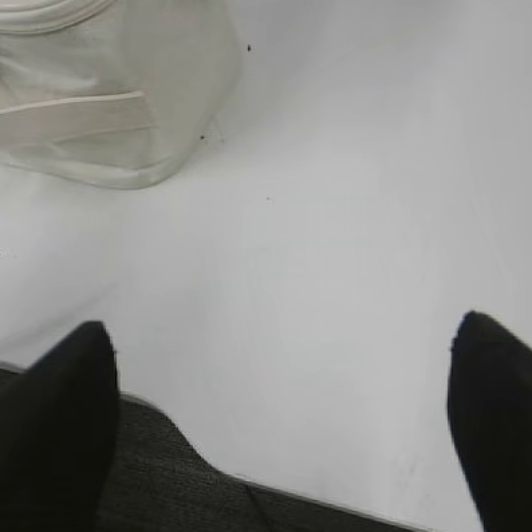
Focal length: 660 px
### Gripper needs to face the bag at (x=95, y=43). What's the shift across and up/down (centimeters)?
left 8.5 centimetres and up 2.6 centimetres

